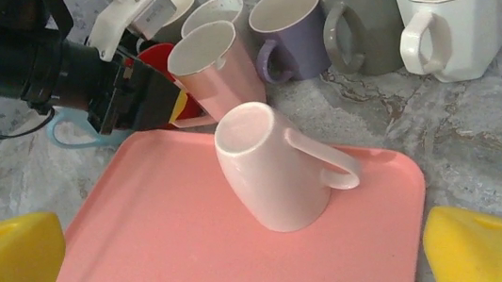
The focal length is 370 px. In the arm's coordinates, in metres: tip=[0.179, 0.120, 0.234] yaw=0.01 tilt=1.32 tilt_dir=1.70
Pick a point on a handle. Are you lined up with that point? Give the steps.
Handle: pixel (340, 181)
Where the gripper would land if it went straight down: below the picture
Error right in the picture ≈ -0.003 m
Error up in the picture ≈ 0.136 m
Picture right, in the arm's axes = (cos(yaw), sin(yaw)) = (cos(0.01), sin(0.01)) = (1.000, 0.010)
Picture up, in the arm's axes = (-sin(yaw), cos(yaw)) = (-0.010, 1.000)
Move = error right × picture right + error up × picture up = -0.003 × (1.000, 0.010) + 0.136 × (-0.010, 1.000) = (-0.004, 0.136) m
Goal = tip + move = (0.179, 0.120) + (-0.004, 0.136) = (0.175, 0.256) m
Length of the move = √((-0.004)² + 0.136²) = 0.136 m
Lined up (within 0.02 m)? 0.136 ≥ 0.02, so no
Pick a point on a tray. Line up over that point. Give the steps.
Tray: pixel (162, 239)
Where the gripper would land if it went straight down: below the picture
Error right in the picture ≈ -0.197 m
Error up in the picture ≈ 0.138 m
Picture right, in the arm's axes = (cos(yaw), sin(yaw)) = (cos(0.01), sin(0.01)) = (1.000, 0.010)
Picture up, in the arm's axes = (-sin(yaw), cos(yaw)) = (-0.010, 1.000)
Move = error right × picture right + error up × picture up = -0.197 × (1.000, 0.010) + 0.138 × (-0.010, 1.000) = (-0.198, 0.136) m
Goal = tip + move = (0.179, 0.120) + (-0.198, 0.136) = (-0.019, 0.256) m
Length of the move = √((-0.198)² + 0.136²) = 0.240 m
Lined up to begin with (within 0.02 m)? 0.240 ≥ 0.02, so no
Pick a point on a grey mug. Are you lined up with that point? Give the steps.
Grey mug: pixel (364, 22)
Where the gripper would land if it went straight down: below the picture
Error right in the picture ≈ 0.065 m
Error up in the picture ≈ 0.259 m
Picture right, in the arm's axes = (cos(yaw), sin(yaw)) = (cos(0.01), sin(0.01)) = (1.000, 0.010)
Picture up, in the arm's axes = (-sin(yaw), cos(yaw)) = (-0.010, 1.000)
Move = error right × picture right + error up × picture up = 0.065 × (1.000, 0.010) + 0.259 × (-0.010, 1.000) = (0.062, 0.260) m
Goal = tip + move = (0.179, 0.120) + (0.062, 0.260) = (0.241, 0.380) m
Length of the move = √(0.062² + 0.260²) = 0.267 m
Lined up (within 0.02 m)? 0.267 ≥ 0.02, so no
